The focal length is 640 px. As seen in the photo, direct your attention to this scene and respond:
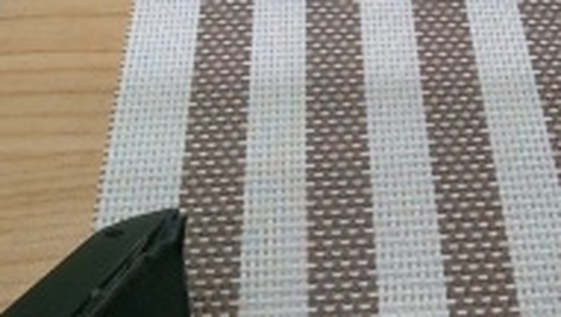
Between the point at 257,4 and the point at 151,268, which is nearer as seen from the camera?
the point at 151,268

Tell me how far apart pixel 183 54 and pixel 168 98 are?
0.011 m

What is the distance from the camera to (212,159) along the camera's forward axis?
0.401 ft

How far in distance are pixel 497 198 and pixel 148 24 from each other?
0.082 meters

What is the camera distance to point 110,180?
0.123 m

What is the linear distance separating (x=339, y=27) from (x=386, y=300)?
62 millimetres

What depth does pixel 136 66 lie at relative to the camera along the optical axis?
138 millimetres

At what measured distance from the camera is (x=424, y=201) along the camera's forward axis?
11.1cm

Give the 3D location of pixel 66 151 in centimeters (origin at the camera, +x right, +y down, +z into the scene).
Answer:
(-3.9, -0.1, 12.8)

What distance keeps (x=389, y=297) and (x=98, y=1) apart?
9.3cm

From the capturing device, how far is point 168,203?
118 mm

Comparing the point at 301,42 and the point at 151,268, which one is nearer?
the point at 151,268

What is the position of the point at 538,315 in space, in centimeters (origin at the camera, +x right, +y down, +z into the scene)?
(4.1, 2.5, 9.6)

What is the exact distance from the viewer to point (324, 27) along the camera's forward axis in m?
0.137

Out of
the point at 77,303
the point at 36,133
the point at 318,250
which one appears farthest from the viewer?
the point at 36,133

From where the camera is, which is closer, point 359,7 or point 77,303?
point 77,303

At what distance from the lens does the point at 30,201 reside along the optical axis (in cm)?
12.3

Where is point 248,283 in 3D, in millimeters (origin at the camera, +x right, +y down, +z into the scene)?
(-5, 21, 107)

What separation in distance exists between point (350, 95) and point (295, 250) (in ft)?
0.114

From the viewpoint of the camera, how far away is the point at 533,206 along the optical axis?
0.351 ft

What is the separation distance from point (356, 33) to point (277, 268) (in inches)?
2.15

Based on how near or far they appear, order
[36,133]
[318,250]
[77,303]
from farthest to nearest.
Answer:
[36,133]
[318,250]
[77,303]

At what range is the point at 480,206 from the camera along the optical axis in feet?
0.356
